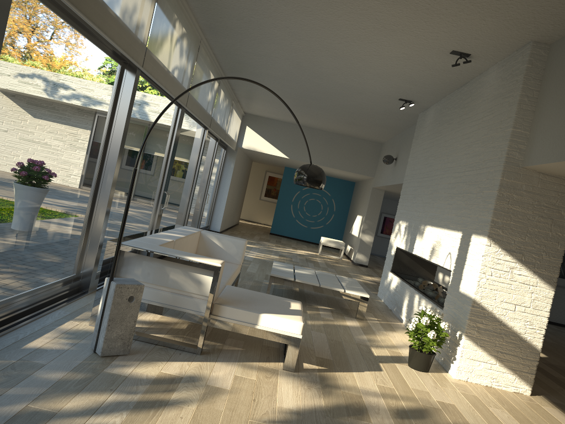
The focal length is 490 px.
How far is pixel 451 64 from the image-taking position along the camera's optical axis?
5353mm

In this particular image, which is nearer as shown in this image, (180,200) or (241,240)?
(241,240)

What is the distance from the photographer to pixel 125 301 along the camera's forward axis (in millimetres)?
3124

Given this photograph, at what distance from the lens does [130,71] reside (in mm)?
4377

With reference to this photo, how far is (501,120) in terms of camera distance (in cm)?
456

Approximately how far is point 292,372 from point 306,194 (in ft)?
39.5

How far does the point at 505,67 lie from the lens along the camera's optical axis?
4758 mm

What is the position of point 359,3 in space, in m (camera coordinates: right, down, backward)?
(0.68, -1.79, -4.32)

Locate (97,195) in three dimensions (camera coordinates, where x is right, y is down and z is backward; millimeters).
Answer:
(-1658, -95, -4396)

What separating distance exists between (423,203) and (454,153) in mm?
1049

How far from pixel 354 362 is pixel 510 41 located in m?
3.17

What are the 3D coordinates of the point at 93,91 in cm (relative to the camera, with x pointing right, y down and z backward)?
(-151, -91, -391)

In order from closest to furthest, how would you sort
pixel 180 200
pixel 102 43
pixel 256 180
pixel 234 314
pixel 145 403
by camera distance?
pixel 145 403 < pixel 234 314 < pixel 102 43 < pixel 180 200 < pixel 256 180

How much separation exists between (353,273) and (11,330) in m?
7.92

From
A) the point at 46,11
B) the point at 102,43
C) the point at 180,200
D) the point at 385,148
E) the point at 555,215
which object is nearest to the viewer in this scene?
the point at 46,11

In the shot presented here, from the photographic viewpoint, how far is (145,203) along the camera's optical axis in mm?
5726

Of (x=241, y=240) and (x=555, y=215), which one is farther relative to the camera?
(x=241, y=240)

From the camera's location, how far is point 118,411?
8.08ft

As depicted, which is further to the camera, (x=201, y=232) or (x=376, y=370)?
(x=201, y=232)

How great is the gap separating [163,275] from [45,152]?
3.88ft

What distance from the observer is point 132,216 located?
5.32m

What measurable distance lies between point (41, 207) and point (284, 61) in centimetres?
416

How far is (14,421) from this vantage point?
7.13 ft
